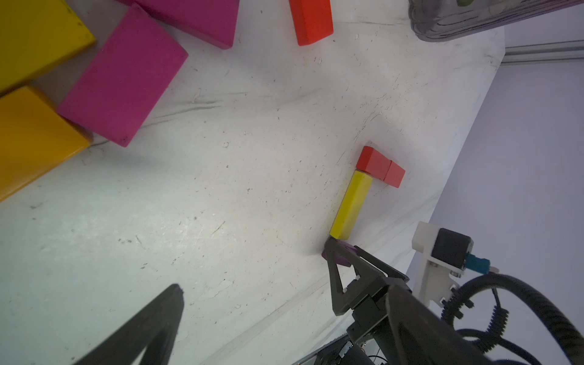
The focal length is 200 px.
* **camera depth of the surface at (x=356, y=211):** 28.0 centimetres
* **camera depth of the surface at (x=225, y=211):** 17.4 centimetres
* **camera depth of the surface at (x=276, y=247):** 22.5 centimetres
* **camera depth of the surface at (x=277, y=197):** 20.4 centimetres
